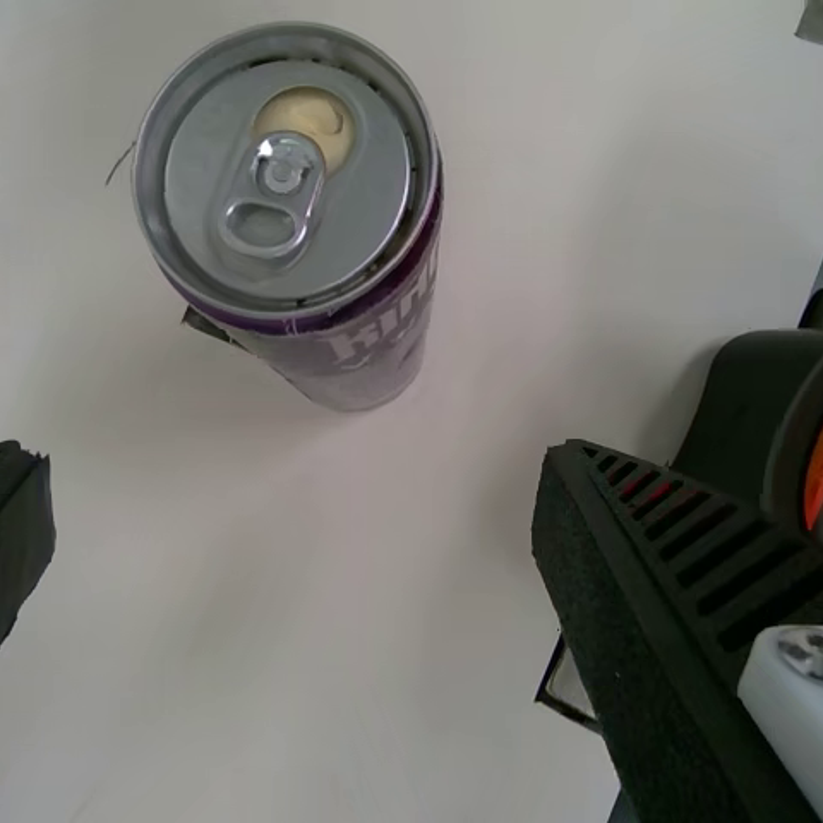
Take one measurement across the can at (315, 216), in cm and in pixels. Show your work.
Real span ≈ 5.7 cm
Edges: (134, 200), (439, 227)
Span in pixels = √((439 − 134)² + (227 − 200)²) = 306 px
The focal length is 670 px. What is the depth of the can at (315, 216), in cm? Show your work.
Distance = focal length × real span ÷ span in pixels = 670 × 5.7 ÷ 306 = 12.5 cm
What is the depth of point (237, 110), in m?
0.123
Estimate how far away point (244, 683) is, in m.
0.256
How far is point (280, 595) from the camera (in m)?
0.258
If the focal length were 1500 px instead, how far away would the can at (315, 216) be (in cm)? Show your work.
Distance = focal length × real span ÷ span in pixels = 1500 × 5.7 ÷ 306 = 27.9 cm
